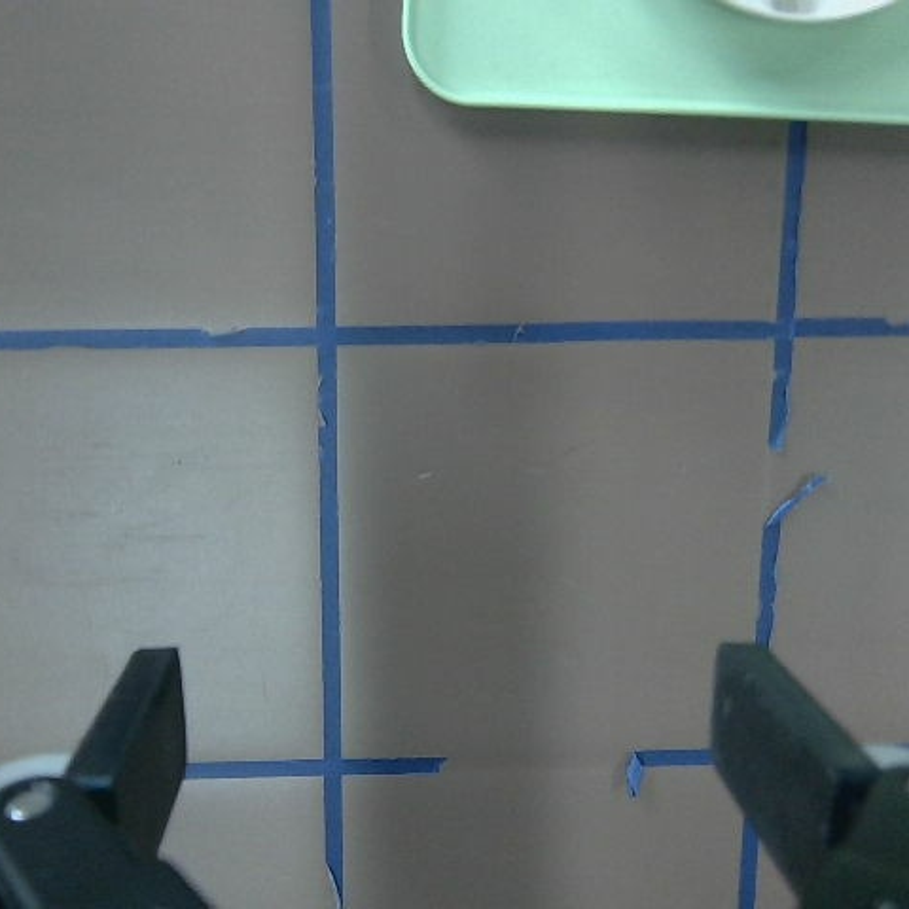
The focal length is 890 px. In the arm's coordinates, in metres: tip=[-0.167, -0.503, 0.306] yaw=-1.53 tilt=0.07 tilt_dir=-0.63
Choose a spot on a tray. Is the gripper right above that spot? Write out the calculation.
Tray: pixel (894, 65)
Where the gripper would land: (392, 436)
Offset right in the picture ≈ 0.251 m
Offset up in the picture ≈ 0.183 m
Picture right, in the arm's axes = (cos(yaw), sin(yaw)) = (cos(-1.53), sin(-1.53)) = (0.041, -0.999)
Picture up, in the arm's axes = (-sin(yaw), cos(yaw)) = (0.999, 0.041)
Move = offset right · picture right + offset up · picture up = 0.251 · (0.041, -0.999) + 0.183 · (0.999, 0.041) = (0.193, -0.243) m
Target = tip + move = (-0.167, -0.503) + (0.193, -0.243) = (0.026, -0.746) m
Distance to move = √(0.193² + (-0.243)²) = 0.310 m
Lined up (within 0.02 m)? 0.310 ≥ 0.02, so no
